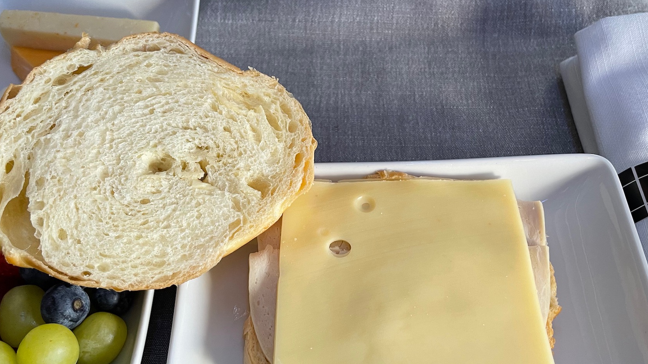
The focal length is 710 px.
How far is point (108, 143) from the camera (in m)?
0.260
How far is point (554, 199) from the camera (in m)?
0.296
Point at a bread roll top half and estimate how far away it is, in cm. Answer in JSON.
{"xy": [138, 163], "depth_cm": 26.1}
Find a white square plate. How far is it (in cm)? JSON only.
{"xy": [586, 324], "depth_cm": 26.8}
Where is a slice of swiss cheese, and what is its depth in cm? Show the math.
Position in the image: (408, 292)
Endpoints: (279, 287), (536, 296)
Apparent span = sqrt((536 - 279)^2 + (296 - 287)^2) = 257 px
True span ≈ 9.0 cm
Depth = focal length * true span / apparent span = 710 * 9.0 / 257 = 24.9 cm
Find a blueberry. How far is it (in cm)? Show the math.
Position in the image: (64, 305)
Endpoints: (39, 305), (89, 305)
Apparent span = 89 - 39 = 50 px
True span ≈ 1.7 cm
Depth = focal length * true span / apparent span = 710 * 1.7 / 50 = 24.1 cm
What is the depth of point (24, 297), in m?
0.251
